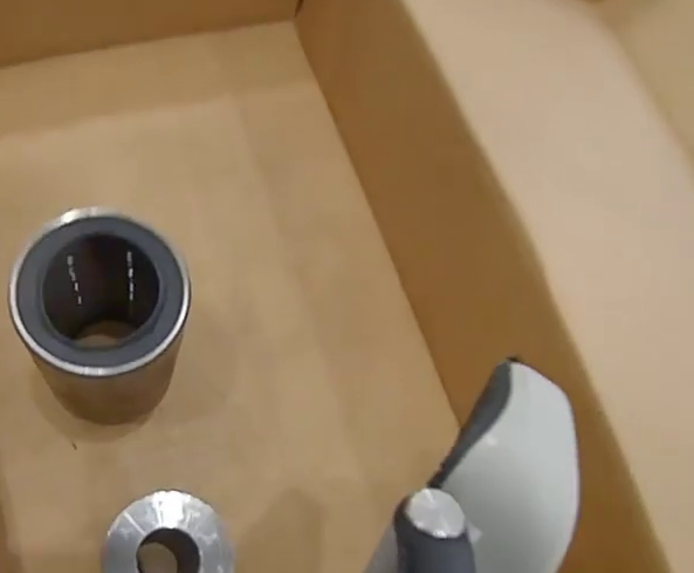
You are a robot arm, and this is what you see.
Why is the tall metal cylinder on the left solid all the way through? It isn't; it's hollow.
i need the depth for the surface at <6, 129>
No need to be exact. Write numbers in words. twenty-three centimetres
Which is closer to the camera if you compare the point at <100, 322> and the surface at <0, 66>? the point at <100, 322>
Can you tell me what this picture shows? It shows a hollow metal cylinder with a dark lining and a silvery ring-shaped part in a brown cardboard box, with part of a grey gripper at the lower right.
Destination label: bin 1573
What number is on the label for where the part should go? The label says bin 1573.
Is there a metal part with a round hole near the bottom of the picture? Yes, there is.
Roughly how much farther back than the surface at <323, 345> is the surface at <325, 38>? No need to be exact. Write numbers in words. four centimetres
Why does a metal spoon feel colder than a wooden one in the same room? Metal conducts heat away from your hand faster than wood does.
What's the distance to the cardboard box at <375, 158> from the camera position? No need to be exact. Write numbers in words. twenty-six centimetres
